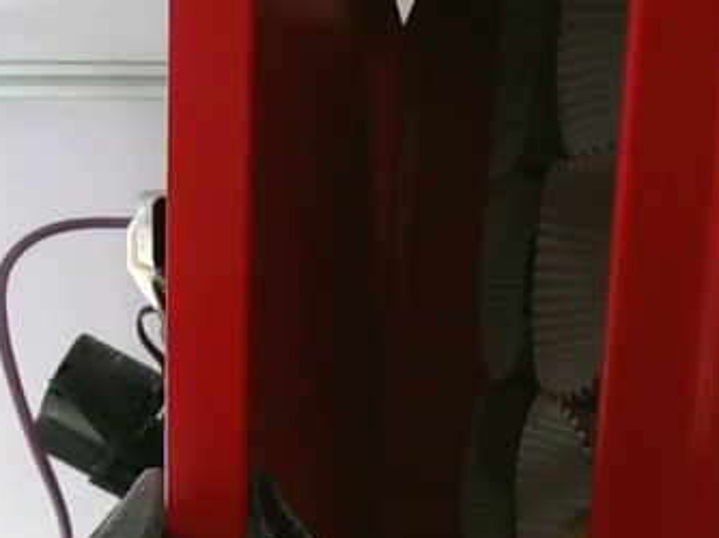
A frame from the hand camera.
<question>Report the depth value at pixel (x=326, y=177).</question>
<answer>207 mm</answer>
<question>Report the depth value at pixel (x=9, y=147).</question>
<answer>782 mm</answer>
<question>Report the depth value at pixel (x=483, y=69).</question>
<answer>315 mm</answer>
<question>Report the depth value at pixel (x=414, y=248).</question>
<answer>351 mm</answer>
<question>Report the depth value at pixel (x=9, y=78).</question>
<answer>757 mm</answer>
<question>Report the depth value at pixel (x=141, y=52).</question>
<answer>714 mm</answer>
